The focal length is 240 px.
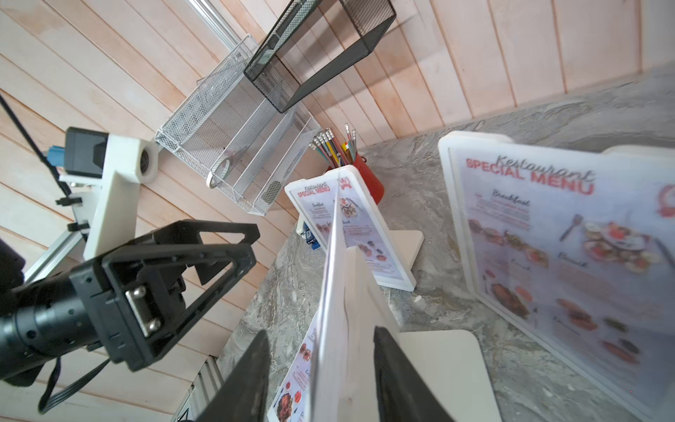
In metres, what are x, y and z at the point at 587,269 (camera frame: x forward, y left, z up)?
(0.164, -0.183, -0.040)

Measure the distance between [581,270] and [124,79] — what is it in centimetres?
85.9

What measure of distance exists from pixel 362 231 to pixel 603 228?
249 millimetres

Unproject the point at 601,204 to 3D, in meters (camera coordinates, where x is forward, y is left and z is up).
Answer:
(0.137, -0.161, 0.002)

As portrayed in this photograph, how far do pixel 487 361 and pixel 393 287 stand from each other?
157 millimetres

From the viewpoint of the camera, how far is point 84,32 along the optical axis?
1.768ft

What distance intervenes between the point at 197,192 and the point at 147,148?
54.4cm

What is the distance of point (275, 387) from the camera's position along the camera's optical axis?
1.538 feet

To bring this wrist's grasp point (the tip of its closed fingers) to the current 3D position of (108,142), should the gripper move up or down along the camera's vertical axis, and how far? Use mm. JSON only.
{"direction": "up", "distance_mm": 94}

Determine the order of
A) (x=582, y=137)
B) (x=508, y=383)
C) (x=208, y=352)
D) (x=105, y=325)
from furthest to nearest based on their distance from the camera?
(x=208, y=352) > (x=582, y=137) > (x=508, y=383) > (x=105, y=325)

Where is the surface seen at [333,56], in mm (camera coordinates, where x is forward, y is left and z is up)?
(603, -24, 361)

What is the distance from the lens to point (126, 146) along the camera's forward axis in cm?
16.8

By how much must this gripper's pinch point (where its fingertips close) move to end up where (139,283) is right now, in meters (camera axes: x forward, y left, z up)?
(0.048, 0.113, 0.008)

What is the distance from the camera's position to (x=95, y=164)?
6.56 inches

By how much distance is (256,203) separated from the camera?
661mm

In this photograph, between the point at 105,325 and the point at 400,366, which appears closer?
the point at 400,366

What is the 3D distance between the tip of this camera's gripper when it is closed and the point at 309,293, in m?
0.482

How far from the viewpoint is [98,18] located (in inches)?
21.74

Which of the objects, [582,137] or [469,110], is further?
[469,110]

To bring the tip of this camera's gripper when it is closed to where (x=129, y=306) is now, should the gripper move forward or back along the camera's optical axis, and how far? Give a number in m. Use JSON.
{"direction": "forward", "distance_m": 0.047}

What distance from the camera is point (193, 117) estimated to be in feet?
1.917

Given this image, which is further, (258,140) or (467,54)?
(258,140)

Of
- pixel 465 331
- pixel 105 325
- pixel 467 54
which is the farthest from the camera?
pixel 467 54

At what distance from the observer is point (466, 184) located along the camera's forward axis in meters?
0.221

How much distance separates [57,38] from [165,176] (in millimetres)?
334

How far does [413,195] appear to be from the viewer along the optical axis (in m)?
0.502

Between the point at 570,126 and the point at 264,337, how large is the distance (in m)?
0.506
